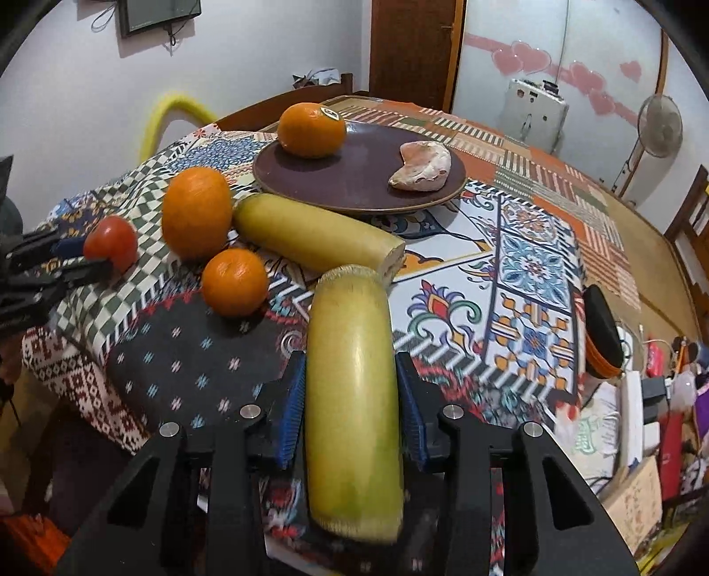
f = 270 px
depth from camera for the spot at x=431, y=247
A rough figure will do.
That's 0.19 m.

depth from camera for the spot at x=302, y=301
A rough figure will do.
That's 0.15 m.

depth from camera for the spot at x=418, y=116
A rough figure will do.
That's 0.93 m.

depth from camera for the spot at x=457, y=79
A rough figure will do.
That's 1.38 m.

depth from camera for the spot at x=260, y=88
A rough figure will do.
That's 1.30 m.

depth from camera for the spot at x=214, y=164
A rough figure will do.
That's 0.28 m.

